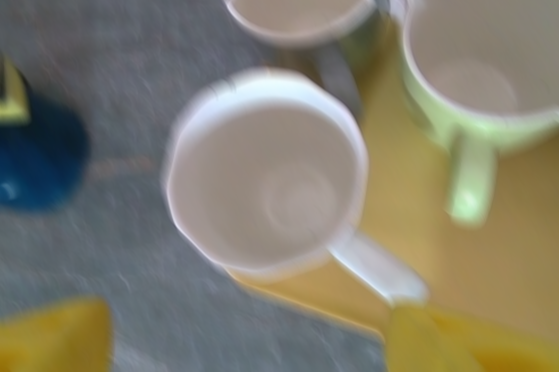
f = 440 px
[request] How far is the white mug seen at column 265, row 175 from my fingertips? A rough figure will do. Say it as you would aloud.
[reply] eighteen centimetres
